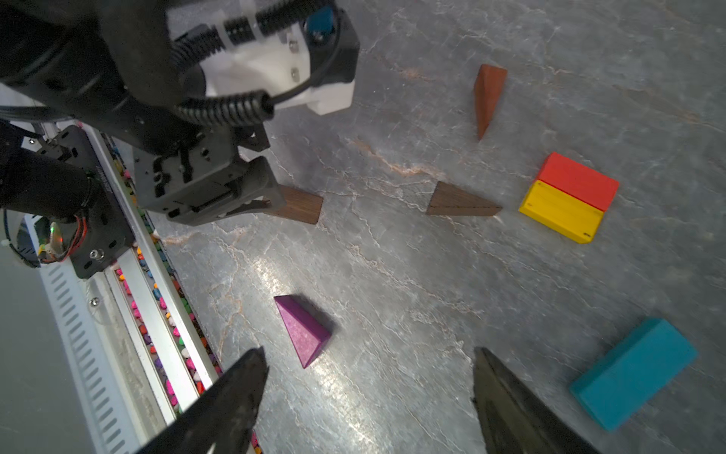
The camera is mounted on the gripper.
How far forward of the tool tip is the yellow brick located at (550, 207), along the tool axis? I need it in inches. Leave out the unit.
5.9
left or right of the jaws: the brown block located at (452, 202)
right
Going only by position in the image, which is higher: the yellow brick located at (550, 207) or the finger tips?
the yellow brick located at (550, 207)
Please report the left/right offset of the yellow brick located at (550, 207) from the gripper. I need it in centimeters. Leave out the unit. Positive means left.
-16.6
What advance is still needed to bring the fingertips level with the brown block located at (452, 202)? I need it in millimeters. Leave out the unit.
149
